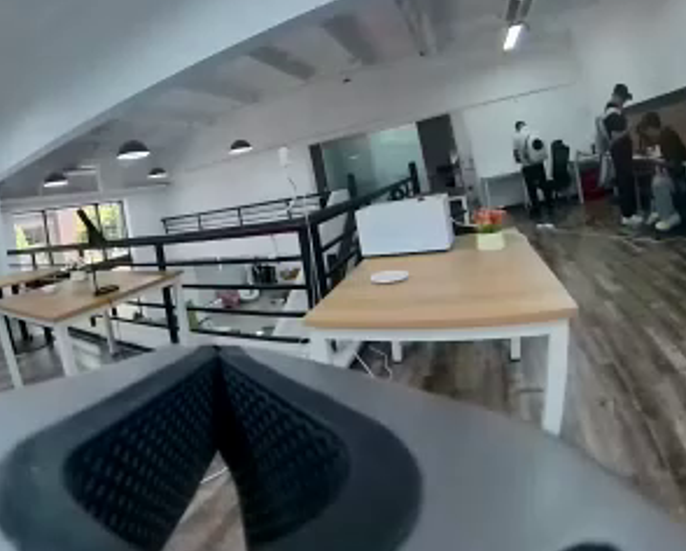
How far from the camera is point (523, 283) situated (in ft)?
3.994

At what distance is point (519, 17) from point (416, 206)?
4021 mm

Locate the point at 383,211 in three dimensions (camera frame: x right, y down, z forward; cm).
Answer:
(21.7, -32.4, 186.2)

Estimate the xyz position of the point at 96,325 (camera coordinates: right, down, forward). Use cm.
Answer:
(-248.7, 66.2, 314.6)

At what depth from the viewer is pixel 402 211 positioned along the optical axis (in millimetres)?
1828

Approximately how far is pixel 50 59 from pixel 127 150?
2032 mm

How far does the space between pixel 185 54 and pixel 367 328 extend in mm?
2107

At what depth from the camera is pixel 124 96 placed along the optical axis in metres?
2.152

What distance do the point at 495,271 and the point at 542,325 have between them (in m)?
0.432

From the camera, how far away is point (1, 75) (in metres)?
2.720

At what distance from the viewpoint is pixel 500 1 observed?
4.426 m

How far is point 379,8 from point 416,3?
23.11 inches

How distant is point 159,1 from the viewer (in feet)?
6.082

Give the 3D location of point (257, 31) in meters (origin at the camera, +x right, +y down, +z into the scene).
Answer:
(-0.430, -1.426, 1.706)

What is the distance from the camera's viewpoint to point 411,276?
1520 millimetres

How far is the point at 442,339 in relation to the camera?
1.094m

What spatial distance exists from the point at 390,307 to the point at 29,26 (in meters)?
4.688

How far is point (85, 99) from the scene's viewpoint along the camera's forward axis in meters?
2.329
